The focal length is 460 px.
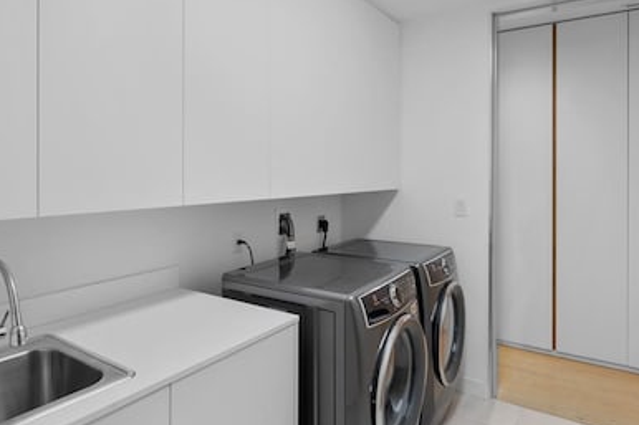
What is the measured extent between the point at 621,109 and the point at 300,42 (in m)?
2.26

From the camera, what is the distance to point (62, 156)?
115 centimetres

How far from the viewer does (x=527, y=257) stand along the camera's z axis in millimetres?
3378

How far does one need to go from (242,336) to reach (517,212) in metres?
2.58

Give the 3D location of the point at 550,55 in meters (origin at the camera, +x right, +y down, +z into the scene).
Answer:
(1.55, -1.07, 3.16)

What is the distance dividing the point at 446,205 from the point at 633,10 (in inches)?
66.4

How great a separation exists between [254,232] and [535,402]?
75.9 inches

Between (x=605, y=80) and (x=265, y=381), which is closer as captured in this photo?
(x=265, y=381)

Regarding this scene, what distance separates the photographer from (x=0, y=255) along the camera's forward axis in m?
1.35

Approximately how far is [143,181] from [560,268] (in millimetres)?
2963

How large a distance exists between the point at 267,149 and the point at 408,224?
1.43m

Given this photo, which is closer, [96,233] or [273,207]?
[96,233]

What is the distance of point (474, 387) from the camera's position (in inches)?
115

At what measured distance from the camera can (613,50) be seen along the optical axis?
3.01 m

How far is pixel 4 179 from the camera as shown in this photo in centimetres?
104

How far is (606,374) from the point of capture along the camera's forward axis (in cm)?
322

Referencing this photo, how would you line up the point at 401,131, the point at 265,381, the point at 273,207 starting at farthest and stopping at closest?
the point at 401,131
the point at 273,207
the point at 265,381

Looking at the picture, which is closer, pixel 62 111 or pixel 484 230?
pixel 62 111

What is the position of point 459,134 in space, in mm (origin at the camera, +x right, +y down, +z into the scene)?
(831, -481, 2817)

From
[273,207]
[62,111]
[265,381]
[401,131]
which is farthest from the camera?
[401,131]

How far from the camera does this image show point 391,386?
6.64ft

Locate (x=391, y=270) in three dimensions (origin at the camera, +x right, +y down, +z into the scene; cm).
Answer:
(30, 24, 207)

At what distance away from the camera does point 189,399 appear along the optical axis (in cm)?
121
